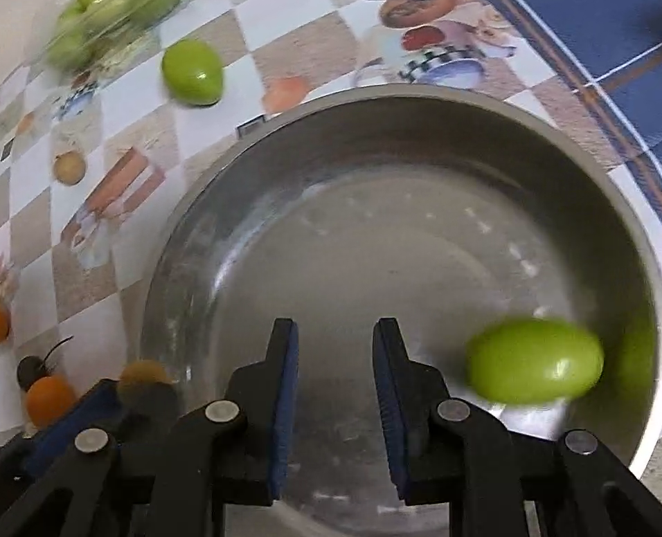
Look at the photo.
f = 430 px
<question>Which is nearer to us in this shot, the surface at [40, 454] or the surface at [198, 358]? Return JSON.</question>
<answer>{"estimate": "surface at [40, 454]"}</answer>
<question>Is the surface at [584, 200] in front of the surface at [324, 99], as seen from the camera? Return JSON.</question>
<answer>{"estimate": true}</answer>
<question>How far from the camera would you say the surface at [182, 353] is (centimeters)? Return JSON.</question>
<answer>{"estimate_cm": 20.5}</answer>
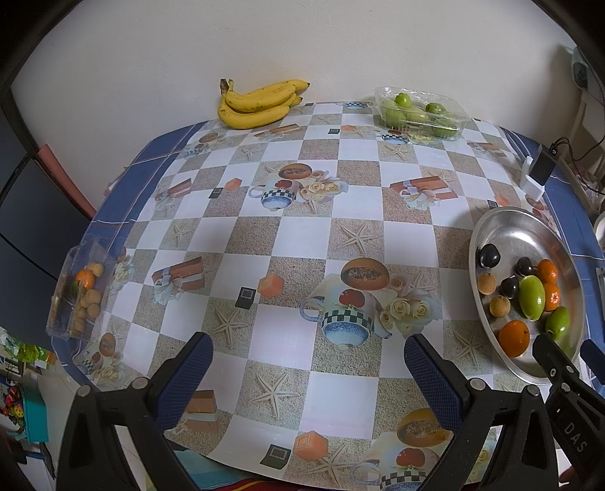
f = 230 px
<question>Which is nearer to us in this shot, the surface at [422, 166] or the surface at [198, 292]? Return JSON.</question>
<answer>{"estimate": "surface at [198, 292]"}</answer>
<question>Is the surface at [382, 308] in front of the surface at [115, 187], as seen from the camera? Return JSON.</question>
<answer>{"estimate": true}</answer>
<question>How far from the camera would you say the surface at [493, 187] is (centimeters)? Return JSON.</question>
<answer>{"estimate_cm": 28.2}</answer>
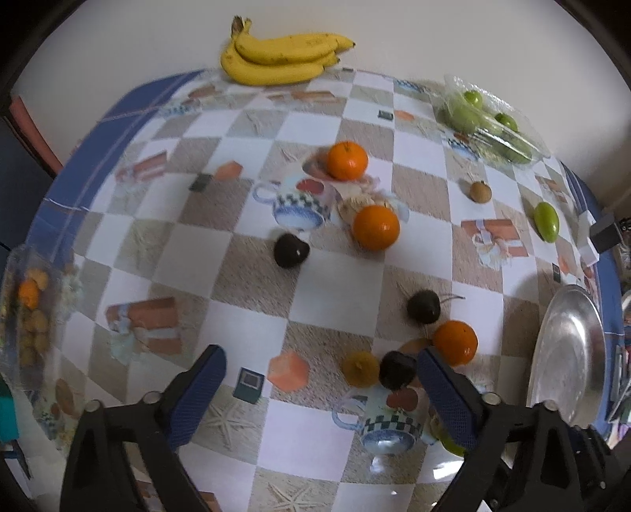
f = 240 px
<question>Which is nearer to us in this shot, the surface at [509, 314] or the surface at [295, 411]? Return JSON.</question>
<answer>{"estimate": "surface at [295, 411]"}</answer>
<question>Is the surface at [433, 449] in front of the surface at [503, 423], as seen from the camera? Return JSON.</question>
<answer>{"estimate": false}</answer>
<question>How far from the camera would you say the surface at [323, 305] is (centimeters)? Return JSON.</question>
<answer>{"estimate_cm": 18.7}</answer>
